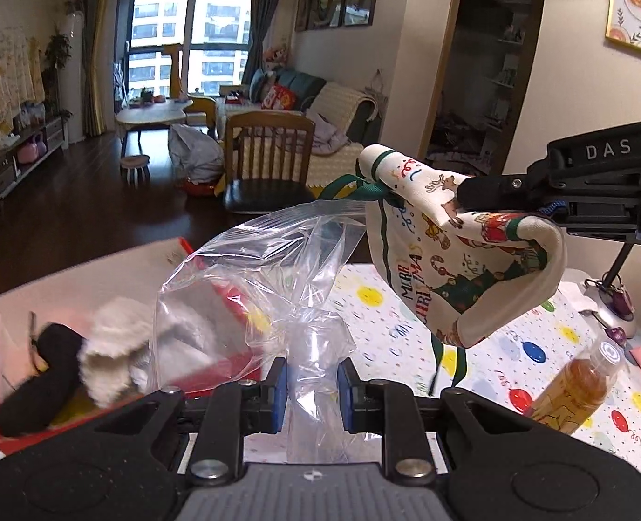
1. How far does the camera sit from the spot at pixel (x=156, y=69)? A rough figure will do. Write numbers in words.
Three hundred seventy-nine centimetres
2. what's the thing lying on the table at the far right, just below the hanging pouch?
it's a clear plastic bottle with a brownish-orange drink in it.
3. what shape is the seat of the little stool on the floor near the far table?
round
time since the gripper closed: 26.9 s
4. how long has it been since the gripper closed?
26.9 s
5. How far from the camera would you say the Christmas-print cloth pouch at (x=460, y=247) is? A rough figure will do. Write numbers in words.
Eighteen centimetres
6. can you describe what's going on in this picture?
a black gripper is holding a clear plastic bag over a table with a colorful balloon-print cover, while another black arm on the right holds a festive cloth pouch. behind them is a living area with a wooden chair, a sofa with cushions and a dark floor. big windows at the back look out on tall buildings.
